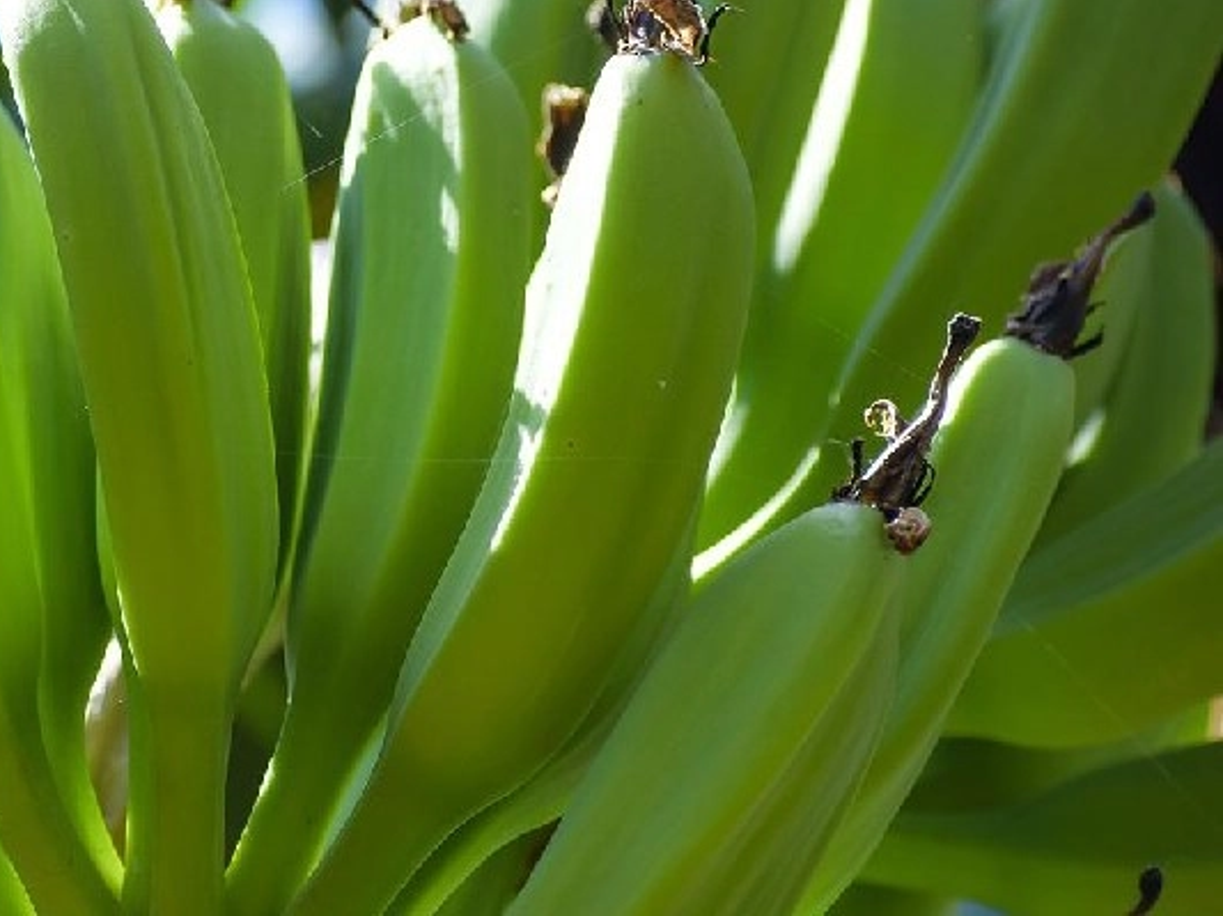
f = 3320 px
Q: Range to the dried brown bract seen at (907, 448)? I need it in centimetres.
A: 56 cm
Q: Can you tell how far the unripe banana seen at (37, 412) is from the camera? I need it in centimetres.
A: 65 cm
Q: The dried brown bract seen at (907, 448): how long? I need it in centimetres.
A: 4 cm
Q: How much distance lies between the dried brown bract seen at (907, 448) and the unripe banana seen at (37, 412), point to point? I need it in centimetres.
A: 17 cm
